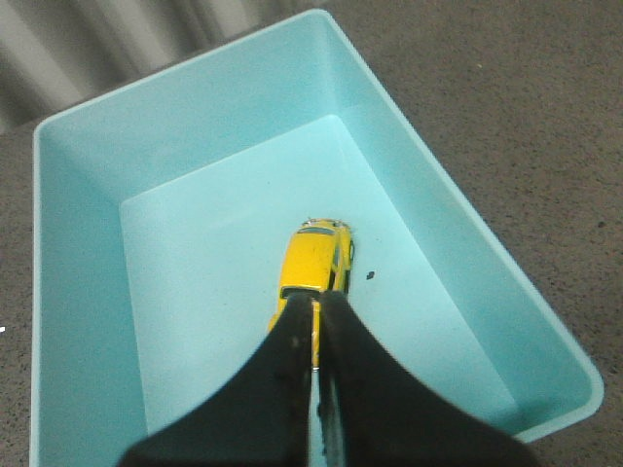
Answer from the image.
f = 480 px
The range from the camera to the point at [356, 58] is 32.6 centimeters.
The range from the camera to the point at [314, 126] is 43.7 centimeters.
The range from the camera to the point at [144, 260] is 39.4 centimeters.
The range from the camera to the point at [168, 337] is 35.1 centimeters.
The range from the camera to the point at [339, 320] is 9.5 centimeters.
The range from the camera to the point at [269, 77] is 38.4 centimeters.
